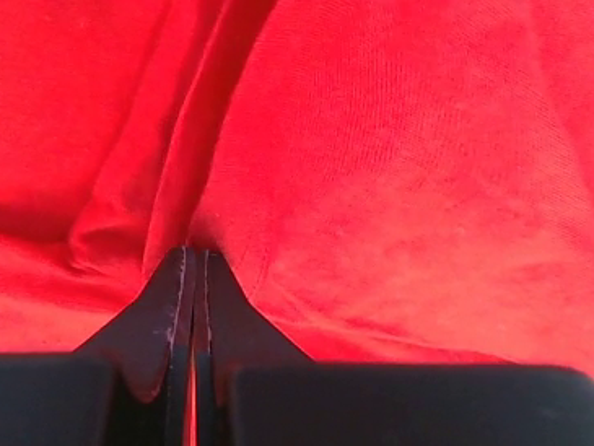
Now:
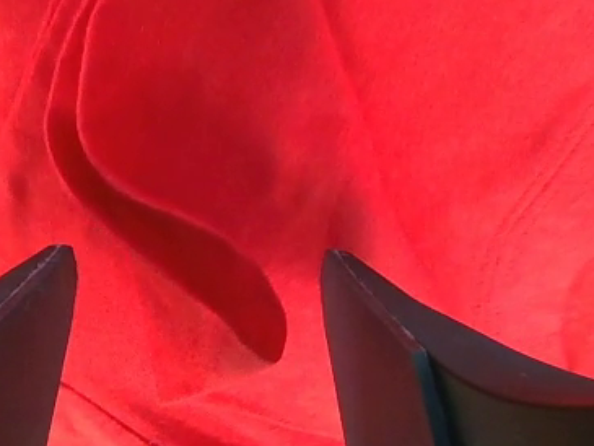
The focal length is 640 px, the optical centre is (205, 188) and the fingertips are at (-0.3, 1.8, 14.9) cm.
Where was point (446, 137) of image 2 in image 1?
out of view
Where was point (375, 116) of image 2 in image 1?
[540, 18]
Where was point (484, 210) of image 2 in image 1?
out of view
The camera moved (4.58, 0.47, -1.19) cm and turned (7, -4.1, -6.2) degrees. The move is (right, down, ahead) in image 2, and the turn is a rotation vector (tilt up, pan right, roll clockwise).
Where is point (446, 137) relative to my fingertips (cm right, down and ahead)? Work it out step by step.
Match in image 1: out of view, so can't triangulate
Depth by eye ≈ 14.8 cm
Right of the camera = (x - centre x) × depth / focal length = (446 - 205) × 14.8 / 640 = 5.6 cm
Down from the camera = (y - centre y) × depth / focal length = (137 - 188) × 14.8 / 640 = -1.2 cm
Offset = (right, down, depth) - fingertips = (5.6, -1.2, 14.8) - (-0.3, 1.8, 14.9) = (5.9, -3.0, -0.1) cm
Is that point where the fingertips would close? no
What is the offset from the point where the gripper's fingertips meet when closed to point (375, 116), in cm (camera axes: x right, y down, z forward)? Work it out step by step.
Match in image 1: (540, 18)
Lens distortion: small
Without the rotation = (540, 18) rotated by (-7, 4.1, 6.2) degrees = (605, 134)
Parallax in x = 605 - 375 = 230 px
Pixels from centre = 605 - 205 = 400 px
Depth = (focal length × move right - pixels from centre × move ahead) / parallax = (640 × 4.58 - 400 × (-1.19)) / 230 = (2931.2 - (-476)) / 230 = 3407.2 / 230 = 14.8 cm
Right of the camera = (x - centre x) × depth / focal length = (375 - 205) × 14.8 / 640 = 3.9 cm
Down from the camera = (y - centre y) × depth / focal length = (116 - 188) × 14.8 / 640 = -1.7 cm
Offset = (right, down, depth) - fingertips = (3.9, -1.7, 14.8) - (-0.3, 1.8, 14.9) = (4.2, -3.5, -0.1) cm
Is that point where the fingertips would close? no
